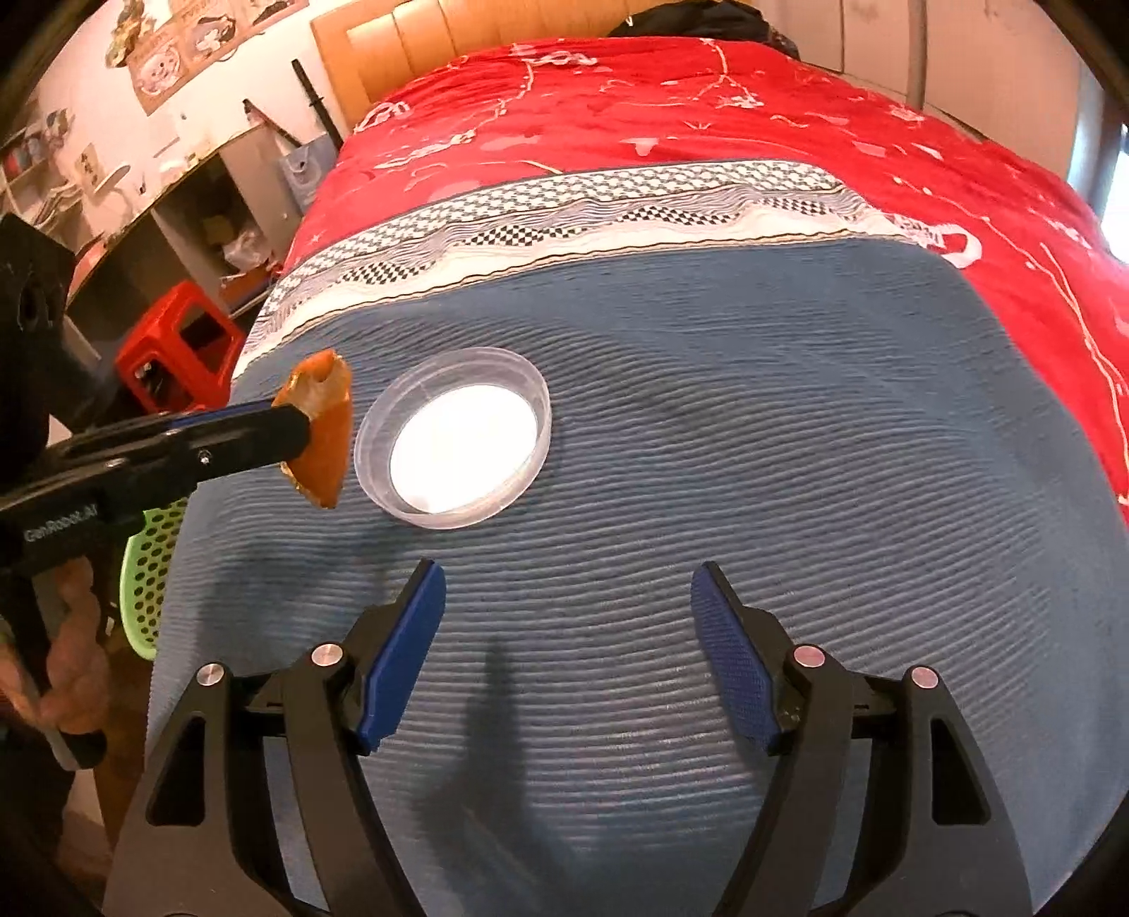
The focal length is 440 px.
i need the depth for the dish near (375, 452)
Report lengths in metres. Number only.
0.199
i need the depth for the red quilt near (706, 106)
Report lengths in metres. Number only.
0.509
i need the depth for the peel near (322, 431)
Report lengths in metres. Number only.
0.134
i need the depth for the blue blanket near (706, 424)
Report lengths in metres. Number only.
0.176
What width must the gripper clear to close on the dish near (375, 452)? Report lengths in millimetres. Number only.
95
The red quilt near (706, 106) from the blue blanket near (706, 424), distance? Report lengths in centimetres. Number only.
66.5
